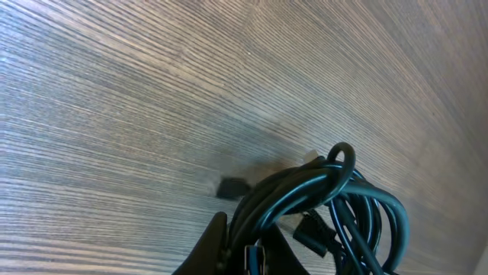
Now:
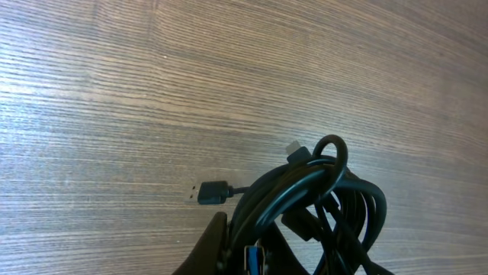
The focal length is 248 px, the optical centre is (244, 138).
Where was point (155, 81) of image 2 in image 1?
[235, 74]
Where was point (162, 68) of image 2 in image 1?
[244, 63]
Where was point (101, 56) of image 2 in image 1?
[197, 36]
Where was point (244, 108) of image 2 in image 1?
[293, 119]
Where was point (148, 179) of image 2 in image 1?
[201, 162]
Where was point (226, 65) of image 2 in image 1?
[293, 77]
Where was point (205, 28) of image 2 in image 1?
[288, 38]
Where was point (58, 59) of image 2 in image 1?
[159, 26]
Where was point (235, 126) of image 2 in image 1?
[281, 132]
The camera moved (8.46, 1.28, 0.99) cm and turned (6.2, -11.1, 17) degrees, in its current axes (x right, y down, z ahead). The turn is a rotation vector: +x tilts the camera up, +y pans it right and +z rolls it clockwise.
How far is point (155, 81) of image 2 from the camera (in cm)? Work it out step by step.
Same point in image 1: (235, 74)
Lens distortion: small
Corrected for the turn = (235, 74) rotated by (-6.2, 11.1, -17) degrees = (268, 100)
Parallax in x = 268 − 155 = 113 px
Pixels from centre = 268 − 244 = 24 px
Depth = (focal length × move right − pixels from centre × move ahead) / parallax = (248 × 8.46 − 24 × 0.99) / 113 = (2098.08 − 23.76) / 113 = 2074.32 / 113 = 18.4 cm
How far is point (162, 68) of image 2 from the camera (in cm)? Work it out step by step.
Same point in image 1: (244, 63)
Lens distortion: small
Corrected for the turn = (244, 63) rotated by (-6.2, 11.1, -17) degrees = (273, 87)
Parallax in x = 273 − 162 = 111 px
Pixels from centre = 273 − 244 = 29 px
Depth = (focal length × move right − pixels from centre × move ahead) / parallax = (248 × 8.46 − 29 × 0.99) / 111 = (2098.08 − 28.71) / 111 = 2069.37 / 111 = 18.6 cm
